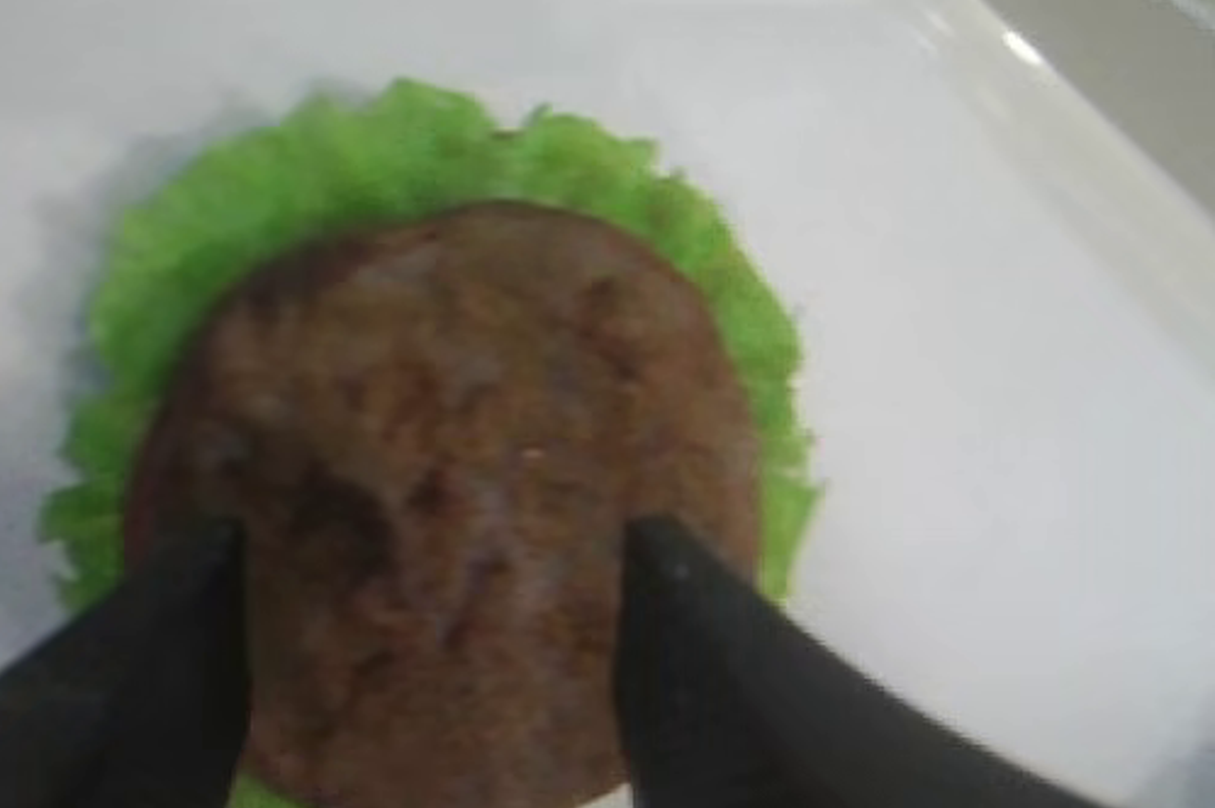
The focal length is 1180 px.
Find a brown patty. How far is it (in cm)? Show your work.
Position in the image: (432, 410)
Opposite edges: (269, 785), (612, 230)
Span in pixels = √((612 − 269)² + (785 − 230)²) = 652 px
Physical span ≈ 9.0 cm
Depth = focal length × physical span ÷ span in pixels = 1180 × 9.0 ÷ 652 = 16.3 cm
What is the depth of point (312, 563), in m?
0.156
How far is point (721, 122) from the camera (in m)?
0.208
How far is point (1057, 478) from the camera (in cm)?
22.9
